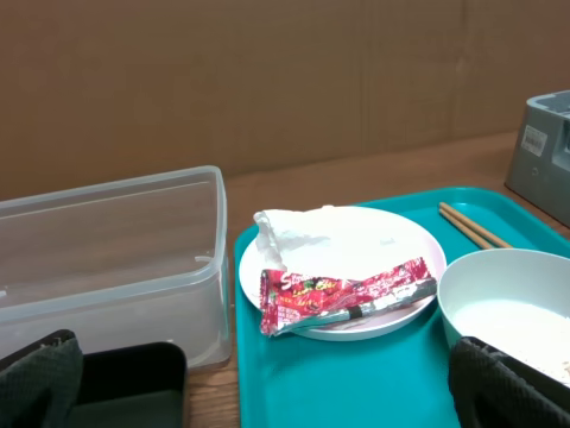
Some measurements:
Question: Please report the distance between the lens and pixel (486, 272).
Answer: 30.0 centimetres

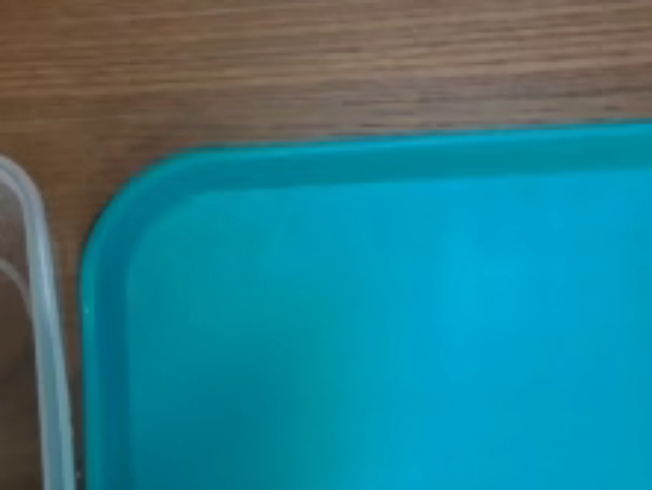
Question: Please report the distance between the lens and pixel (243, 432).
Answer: 34.7 centimetres

